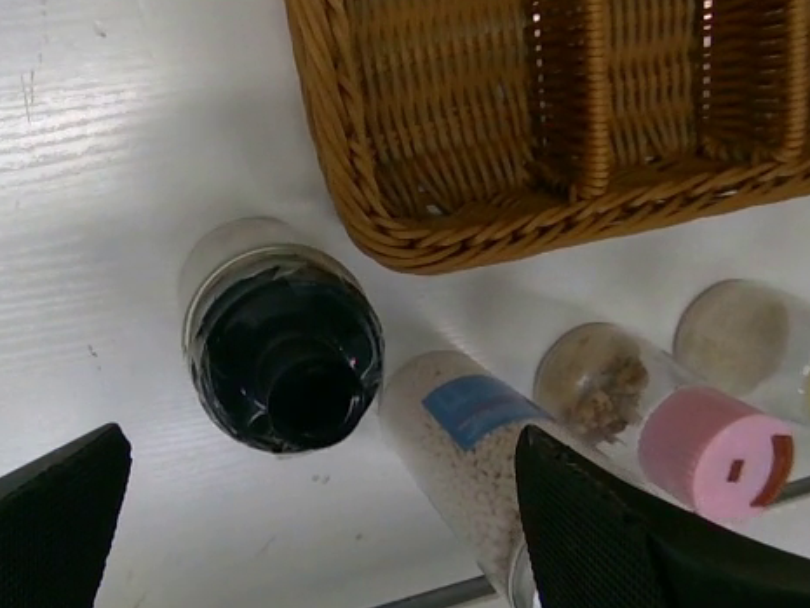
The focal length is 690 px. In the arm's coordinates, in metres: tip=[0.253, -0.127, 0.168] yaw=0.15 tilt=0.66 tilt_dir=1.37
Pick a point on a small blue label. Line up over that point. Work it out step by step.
Small blue label: pixel (471, 406)
Spot straight below the gripper: (300, 406)
Gap right in the picture: about 0.084 m
Gap up in the picture: about -0.034 m
Picture right, in the arm's axes = (cos(yaw), sin(yaw)) = (cos(0.15), sin(0.15)) = (0.989, 0.149)
Picture up, in the arm's axes = (-sin(yaw), cos(yaw)) = (-0.149, 0.989)
Move = gap right * picture right + gap up * picture up = 0.084 * (0.989, 0.149) + (-0.034) * (-0.149, 0.989) = (0.088, -0.021) m
Goal = tip + move = (0.253, -0.127) + (0.088, -0.021) = (0.341, -0.148) m
Distance to move = sqrt(0.088^2 + (-0.021)^2) = 0.090 m
Lined up to begin with (within 0.02 m)? 0.090 >= 0.02, so no
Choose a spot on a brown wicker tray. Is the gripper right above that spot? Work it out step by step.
Brown wicker tray: pixel (521, 93)
Spot straight below the gripper: (300, 406)
Gap right in the picture: about 0.123 m
Gap up in the picture: about 0.088 m
Picture right, in the arm's axes = (cos(yaw), sin(yaw)) = (cos(0.15), sin(0.15)) = (0.989, 0.149)
Picture up, in the arm's axes = (-sin(yaw), cos(yaw)) = (-0.149, 0.989)
Move = gap right * picture right + gap up * picture up = 0.123 * (0.989, 0.149) + 0.088 * (-0.149, 0.989) = (0.109, 0.105) m
Goal = tip + move = (0.253, -0.127) + (0.109, 0.105) = (0.362, -0.022) m
Distance to move = sqrt(0.109^2 + 0.105^2) = 0.151 m
Lined up (within 0.02 m)? 0.151 >= 0.02, so no
